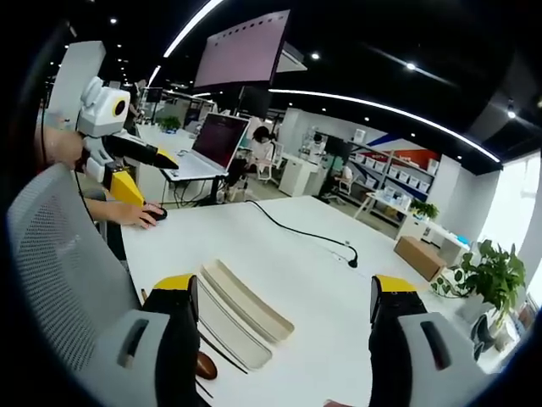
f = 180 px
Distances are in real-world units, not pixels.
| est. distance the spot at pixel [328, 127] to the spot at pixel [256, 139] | 4.27 metres |
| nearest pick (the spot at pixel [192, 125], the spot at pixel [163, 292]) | the spot at pixel [163, 292] |
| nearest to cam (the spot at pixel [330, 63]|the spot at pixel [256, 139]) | the spot at pixel [256, 139] |
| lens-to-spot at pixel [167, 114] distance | 4.05 metres |
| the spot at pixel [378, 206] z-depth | 4.65 metres |
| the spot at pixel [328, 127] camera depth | 5.89 metres |
